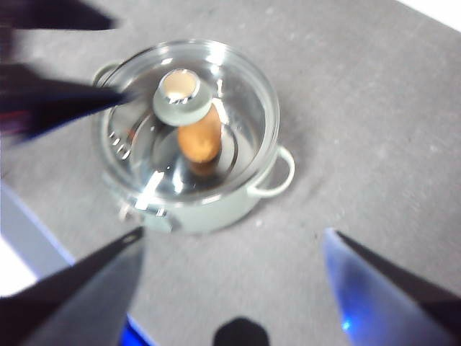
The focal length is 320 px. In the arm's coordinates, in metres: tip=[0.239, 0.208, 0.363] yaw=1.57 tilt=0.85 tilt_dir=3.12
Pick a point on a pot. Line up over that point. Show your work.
Pot: at (215, 209)
Spot straight below the gripper: (224, 308)
Error right in the image: about -0.015 m
Error up in the image: about 0.102 m
Image right, in the arm's axes = (cos(yaw), sin(yaw)) = (cos(1.57), sin(1.57)) = (0.001, 1.000)
Image up, in the arm's axes = (-sin(yaw), cos(yaw)) = (-1.000, 0.001)
Move = error right * image right + error up * image up = -0.015 * (0.001, 1.000) + 0.102 * (-1.000, 0.001) = (-0.102, -0.015) m
New position = tip + move = (0.239, 0.208) + (-0.102, -0.015) = (0.137, 0.193) m
Length of the move = sqrt((-0.102)^2 + (-0.015)^2) = 0.103 m
Already lined up (within 0.02 m)? 0.103 >= 0.02, so no
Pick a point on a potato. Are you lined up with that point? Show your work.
Potato: at (199, 142)
Spot straight below the gripper: (224, 308)
Error right in the image: about -0.041 m
Error up in the image: about 0.200 m
Image right, in the arm's axes = (cos(yaw), sin(yaw)) = (cos(1.57), sin(1.57)) = (0.001, 1.000)
Image up, in the arm's axes = (-sin(yaw), cos(yaw)) = (-1.000, 0.001)
Move = error right * image right + error up * image up = -0.041 * (0.001, 1.000) + 0.200 * (-1.000, 0.001) = (-0.200, -0.041) m
New position = tip + move = (0.239, 0.208) + (-0.200, -0.041) = (0.039, 0.167) m
Length of the move = sqrt((-0.200)^2 + (-0.041)^2) = 0.204 m
Lined up (within 0.02 m)? 0.204 >= 0.02, so no
